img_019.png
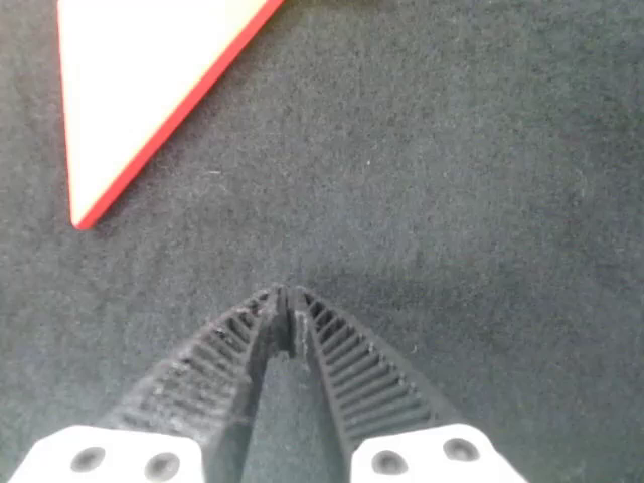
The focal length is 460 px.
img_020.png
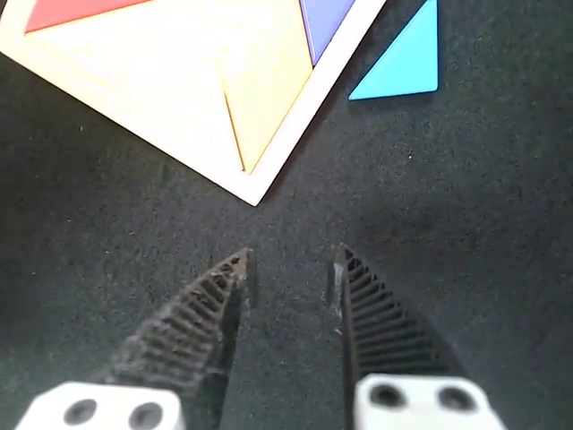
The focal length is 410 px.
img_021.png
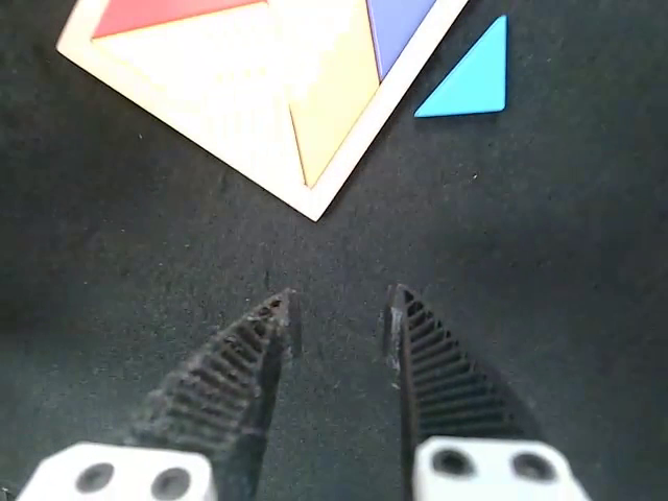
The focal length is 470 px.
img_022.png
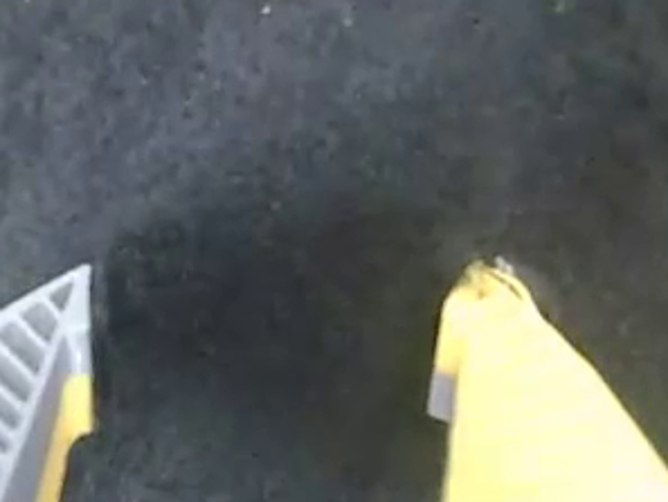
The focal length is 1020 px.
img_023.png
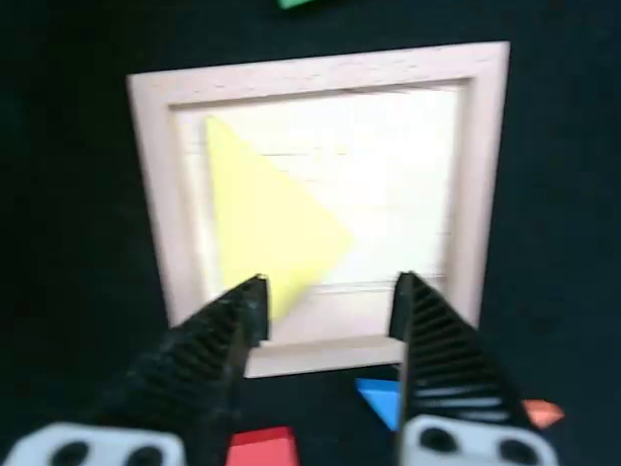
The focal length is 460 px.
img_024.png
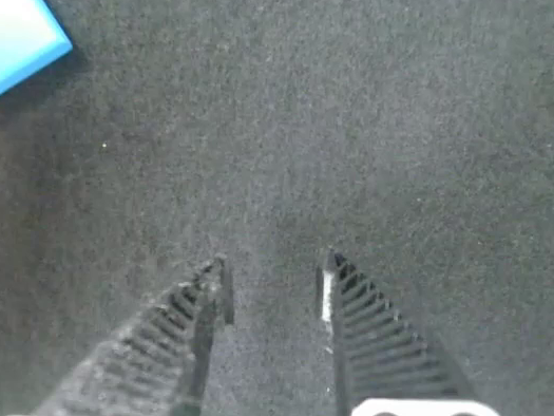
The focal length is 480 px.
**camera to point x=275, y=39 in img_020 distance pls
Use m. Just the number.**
0.163

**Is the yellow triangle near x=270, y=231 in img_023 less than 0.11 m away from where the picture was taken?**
No.

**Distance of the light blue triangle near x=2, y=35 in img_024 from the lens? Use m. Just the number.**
0.126

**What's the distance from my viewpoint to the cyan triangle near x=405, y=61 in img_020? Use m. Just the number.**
0.159

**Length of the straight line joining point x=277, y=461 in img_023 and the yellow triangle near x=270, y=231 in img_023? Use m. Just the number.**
0.112

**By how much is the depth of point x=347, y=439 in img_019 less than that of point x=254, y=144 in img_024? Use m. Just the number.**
0.059

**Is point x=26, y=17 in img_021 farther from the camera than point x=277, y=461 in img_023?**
No.

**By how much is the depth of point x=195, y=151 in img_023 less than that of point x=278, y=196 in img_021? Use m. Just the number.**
0.041

